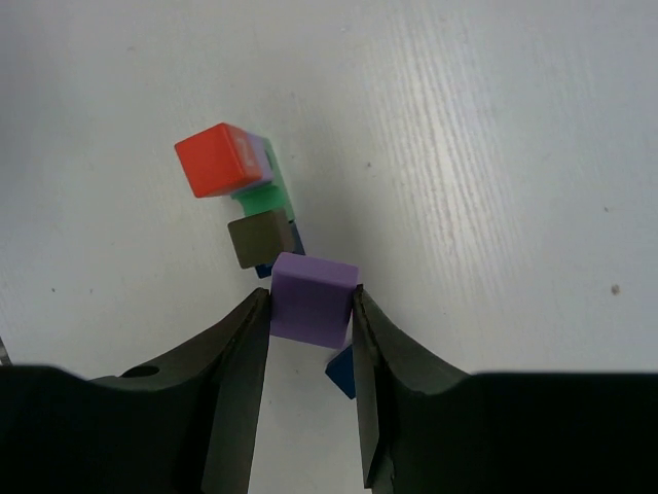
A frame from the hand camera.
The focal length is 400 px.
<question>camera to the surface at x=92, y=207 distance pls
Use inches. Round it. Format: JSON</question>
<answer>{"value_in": 12}</answer>
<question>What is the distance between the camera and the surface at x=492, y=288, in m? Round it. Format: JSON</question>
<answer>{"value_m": 0.28}</answer>
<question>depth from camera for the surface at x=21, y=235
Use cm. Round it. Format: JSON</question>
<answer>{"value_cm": 32}</answer>
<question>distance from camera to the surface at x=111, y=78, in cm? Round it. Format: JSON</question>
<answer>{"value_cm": 29}</answer>
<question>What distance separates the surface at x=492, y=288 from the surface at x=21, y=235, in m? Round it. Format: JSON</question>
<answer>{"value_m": 0.37}</answer>
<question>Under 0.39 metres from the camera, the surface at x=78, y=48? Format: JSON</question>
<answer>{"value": true}</answer>
